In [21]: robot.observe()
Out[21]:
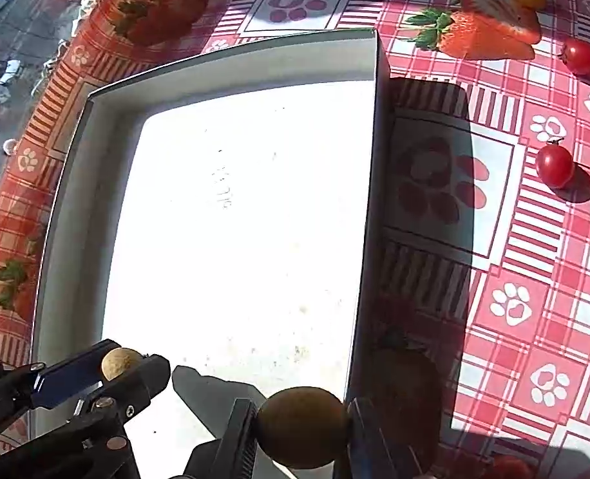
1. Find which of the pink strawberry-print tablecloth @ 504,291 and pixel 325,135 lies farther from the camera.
pixel 325,135
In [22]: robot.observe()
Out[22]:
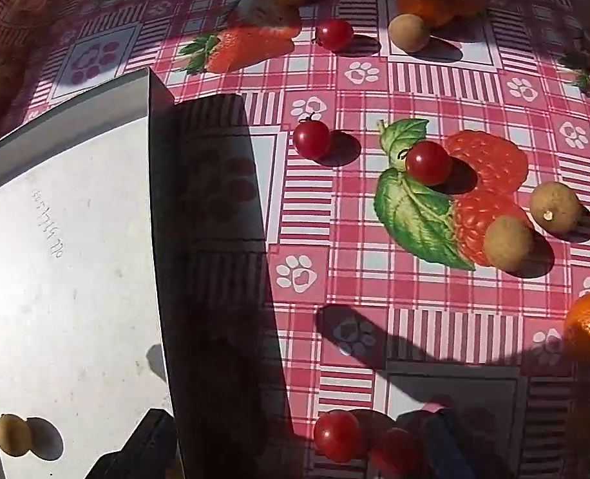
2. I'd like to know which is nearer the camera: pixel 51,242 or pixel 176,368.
pixel 176,368
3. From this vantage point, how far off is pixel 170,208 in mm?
about 195mm
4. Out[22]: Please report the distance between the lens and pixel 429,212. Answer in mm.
about 187mm
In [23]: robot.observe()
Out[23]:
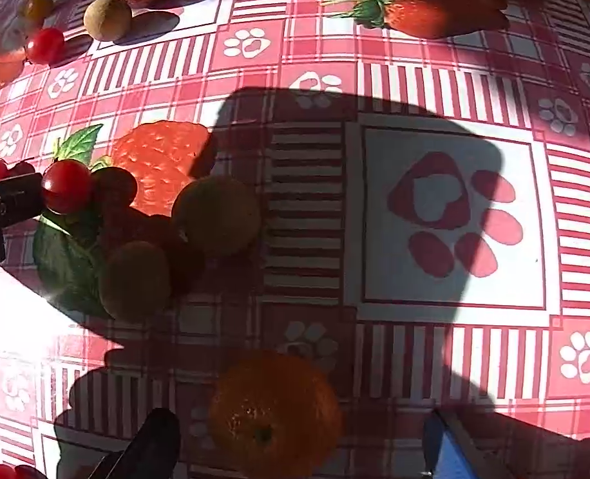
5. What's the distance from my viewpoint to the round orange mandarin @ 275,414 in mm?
about 90mm
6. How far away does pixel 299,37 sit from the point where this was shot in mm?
about 151mm
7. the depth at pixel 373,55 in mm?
about 144mm
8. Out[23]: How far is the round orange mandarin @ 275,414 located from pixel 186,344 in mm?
about 49mm
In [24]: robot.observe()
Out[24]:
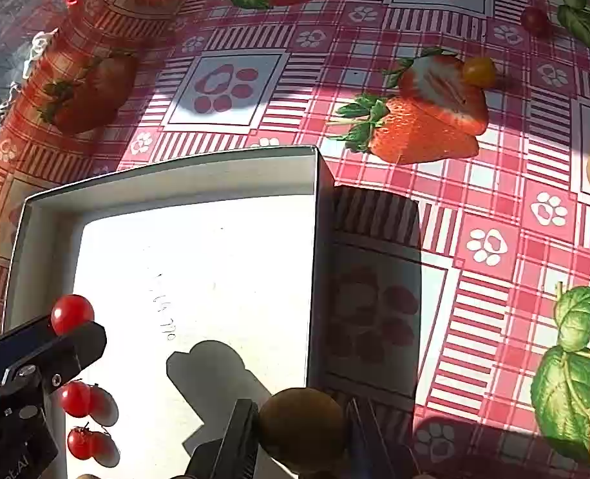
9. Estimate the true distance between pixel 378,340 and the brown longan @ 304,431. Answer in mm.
about 84mm
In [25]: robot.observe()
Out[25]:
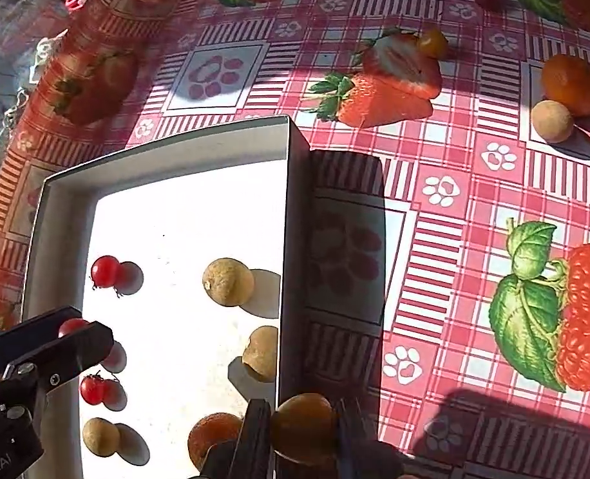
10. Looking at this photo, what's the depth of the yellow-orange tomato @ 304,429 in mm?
about 99mm
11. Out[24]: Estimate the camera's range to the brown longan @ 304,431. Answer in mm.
about 97mm
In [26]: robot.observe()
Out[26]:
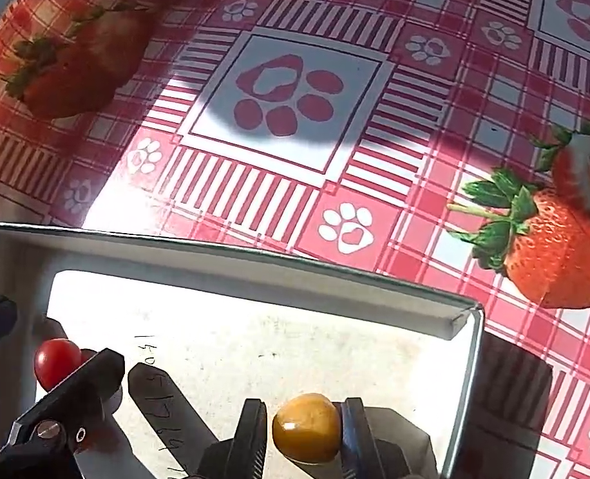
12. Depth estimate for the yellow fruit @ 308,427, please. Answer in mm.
about 101mm
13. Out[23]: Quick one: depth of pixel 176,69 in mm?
about 156mm
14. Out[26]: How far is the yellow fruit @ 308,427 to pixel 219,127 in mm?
about 124mm
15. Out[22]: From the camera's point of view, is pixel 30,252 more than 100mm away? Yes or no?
yes
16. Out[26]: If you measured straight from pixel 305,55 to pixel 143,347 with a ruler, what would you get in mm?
about 141mm
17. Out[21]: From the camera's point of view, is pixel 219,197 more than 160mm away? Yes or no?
yes
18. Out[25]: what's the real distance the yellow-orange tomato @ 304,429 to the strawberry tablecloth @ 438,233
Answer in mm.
about 132mm
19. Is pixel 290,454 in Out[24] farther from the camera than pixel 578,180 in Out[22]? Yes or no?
no
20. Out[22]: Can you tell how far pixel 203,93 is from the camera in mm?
about 230mm
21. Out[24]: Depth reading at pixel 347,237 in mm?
about 192mm
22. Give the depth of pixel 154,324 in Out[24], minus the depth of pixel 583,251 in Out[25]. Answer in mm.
39mm
